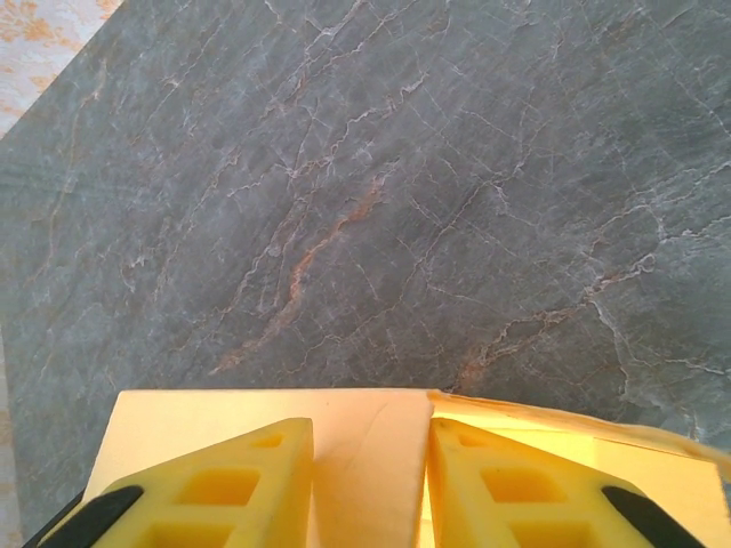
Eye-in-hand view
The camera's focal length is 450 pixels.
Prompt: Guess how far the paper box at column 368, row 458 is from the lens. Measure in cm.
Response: 8.8 centimeters.

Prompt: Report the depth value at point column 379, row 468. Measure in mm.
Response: 86 millimeters.

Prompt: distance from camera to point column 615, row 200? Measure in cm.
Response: 17.3 centimeters.

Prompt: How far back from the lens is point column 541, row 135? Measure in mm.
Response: 188 millimeters.

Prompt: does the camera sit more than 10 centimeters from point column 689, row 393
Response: Yes.

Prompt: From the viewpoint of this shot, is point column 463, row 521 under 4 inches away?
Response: Yes.

